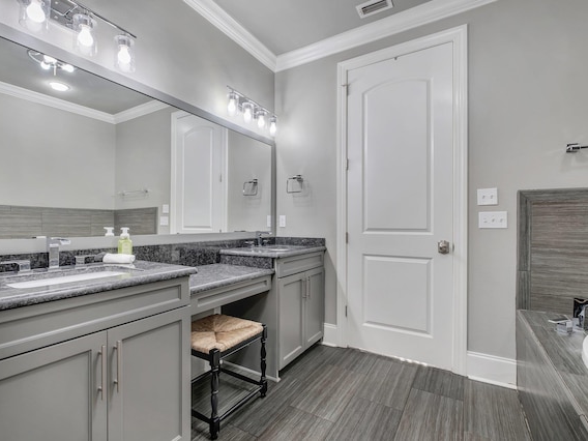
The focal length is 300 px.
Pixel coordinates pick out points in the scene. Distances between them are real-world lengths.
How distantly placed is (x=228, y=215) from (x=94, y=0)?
157 centimetres

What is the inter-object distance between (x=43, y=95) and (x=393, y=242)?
2.41m

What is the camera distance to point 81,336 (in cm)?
106

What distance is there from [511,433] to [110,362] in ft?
6.60

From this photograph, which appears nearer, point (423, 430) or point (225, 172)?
point (423, 430)

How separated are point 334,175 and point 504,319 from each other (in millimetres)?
1667

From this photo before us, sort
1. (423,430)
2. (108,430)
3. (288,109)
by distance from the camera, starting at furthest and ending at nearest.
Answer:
1. (288,109)
2. (423,430)
3. (108,430)

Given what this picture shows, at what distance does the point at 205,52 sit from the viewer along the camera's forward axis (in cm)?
230

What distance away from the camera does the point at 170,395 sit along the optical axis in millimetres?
1367

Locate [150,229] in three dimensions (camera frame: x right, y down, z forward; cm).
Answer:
(-91, 6, 191)

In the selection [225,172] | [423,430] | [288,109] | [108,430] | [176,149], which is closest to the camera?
[108,430]

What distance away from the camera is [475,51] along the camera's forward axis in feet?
7.14

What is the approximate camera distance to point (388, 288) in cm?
249

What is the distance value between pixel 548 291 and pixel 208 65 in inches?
112

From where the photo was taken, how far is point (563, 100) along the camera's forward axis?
1.92m

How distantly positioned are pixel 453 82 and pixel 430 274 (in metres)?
1.46

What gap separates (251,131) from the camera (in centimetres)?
276

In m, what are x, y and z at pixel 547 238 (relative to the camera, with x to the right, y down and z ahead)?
(1.63, 0.12, 1.94)

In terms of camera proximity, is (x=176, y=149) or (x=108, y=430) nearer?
(x=108, y=430)

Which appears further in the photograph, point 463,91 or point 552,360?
point 463,91

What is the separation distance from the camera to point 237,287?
187 cm

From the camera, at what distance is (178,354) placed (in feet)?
4.61

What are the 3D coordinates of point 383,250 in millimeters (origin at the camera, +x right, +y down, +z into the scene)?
(746, 246, 2511)
